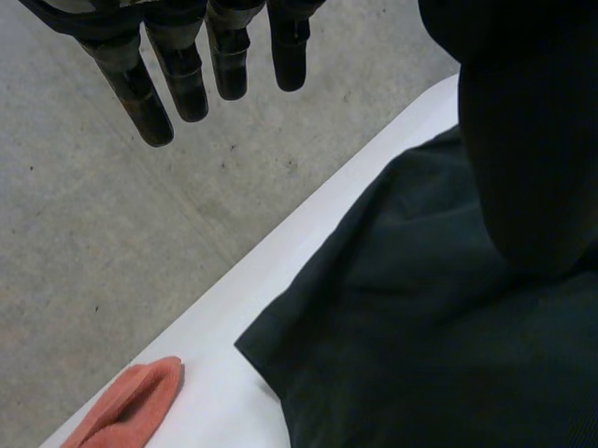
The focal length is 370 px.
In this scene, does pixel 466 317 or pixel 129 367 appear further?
pixel 129 367

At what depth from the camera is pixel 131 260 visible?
1.946 feet

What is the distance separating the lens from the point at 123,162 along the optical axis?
0.590m

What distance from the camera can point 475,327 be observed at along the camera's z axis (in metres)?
0.286

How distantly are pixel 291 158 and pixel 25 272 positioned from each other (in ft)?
1.567

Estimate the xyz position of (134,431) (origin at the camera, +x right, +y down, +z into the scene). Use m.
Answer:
(-0.154, 0.190, 0.338)

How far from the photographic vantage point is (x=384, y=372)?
0.296m

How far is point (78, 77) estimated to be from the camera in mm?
562

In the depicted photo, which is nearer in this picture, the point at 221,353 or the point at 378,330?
the point at 378,330

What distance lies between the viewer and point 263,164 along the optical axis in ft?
2.299

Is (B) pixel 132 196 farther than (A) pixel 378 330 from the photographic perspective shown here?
Yes

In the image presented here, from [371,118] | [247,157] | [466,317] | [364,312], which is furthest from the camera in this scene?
[371,118]

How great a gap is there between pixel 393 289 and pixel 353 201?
21.8 centimetres

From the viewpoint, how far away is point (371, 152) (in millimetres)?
719

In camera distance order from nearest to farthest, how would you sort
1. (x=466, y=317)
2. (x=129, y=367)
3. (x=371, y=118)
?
(x=466, y=317) < (x=129, y=367) < (x=371, y=118)

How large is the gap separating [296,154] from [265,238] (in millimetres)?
183

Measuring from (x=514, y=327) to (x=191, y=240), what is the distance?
510 mm

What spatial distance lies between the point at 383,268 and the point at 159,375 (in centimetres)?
25.1

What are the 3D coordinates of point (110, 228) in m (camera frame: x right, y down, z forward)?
(-0.300, 0.002, 0.579)

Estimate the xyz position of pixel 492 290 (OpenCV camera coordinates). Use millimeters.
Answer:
(159, 53, 301)

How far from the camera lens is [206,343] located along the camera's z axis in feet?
1.470

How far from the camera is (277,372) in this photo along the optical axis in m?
0.258

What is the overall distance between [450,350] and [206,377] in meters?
0.236
